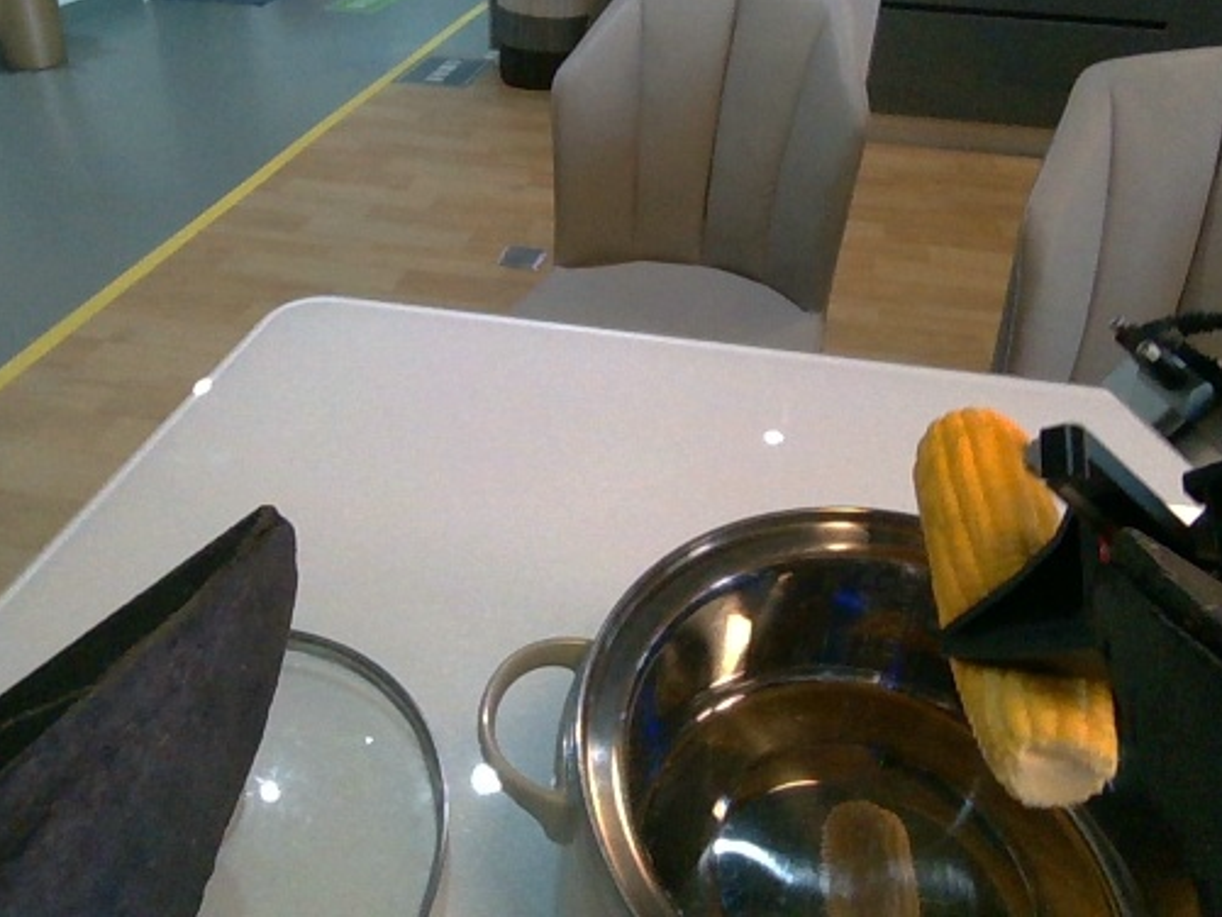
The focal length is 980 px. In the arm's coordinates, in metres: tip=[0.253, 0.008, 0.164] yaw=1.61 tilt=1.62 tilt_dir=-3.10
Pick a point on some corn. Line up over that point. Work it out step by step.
Corn: at (1040, 727)
Going straight down, the gripper lands: below the image
Error right in the image ≈ 0.118 m
Error up in the image ≈ 0.111 m
Image right, in the arm's axes = (cos(yaw), sin(yaw)) = (cos(1.61), sin(1.61)) = (-0.039, 0.999)
Image up, in the arm's axes = (-sin(yaw), cos(yaw)) = (-0.999, -0.039)
Move = error right * image right + error up * image up = 0.118 * (-0.039, 0.999) + 0.111 * (-0.999, -0.039) = (-0.115, 0.114) m
New position = tip + move = (0.253, 0.008) + (-0.115, 0.114) = (0.138, 0.122) m
Distance to move = sqrt((-0.115)^2 + 0.114^2) = 0.162 m
Lined up to begin with (within 0.02 m)? 0.162 >= 0.02, so no
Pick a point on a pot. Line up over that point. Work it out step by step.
Pot: at (769, 757)
Going straight down, the gripper lands: below the image
Error right in the image ≈ 0.075 m
Error up in the image ≈ 0.219 m
Image right, in the arm's axes = (cos(yaw), sin(yaw)) = (cos(1.61), sin(1.61)) = (-0.039, 0.999)
Image up, in the arm's axes = (-sin(yaw), cos(yaw)) = (-0.999, -0.039)
Move = error right * image right + error up * image up = 0.075 * (-0.039, 0.999) + 0.219 * (-0.999, -0.039) = (-0.222, 0.066) m
New position = tip + move = (0.253, 0.008) + (-0.222, 0.066) = (0.031, 0.074) m
Distance to move = sqrt((-0.222)^2 + 0.066^2) = 0.232 m
Lined up to begin with (within 0.02 m)? 0.232 >= 0.02, so no
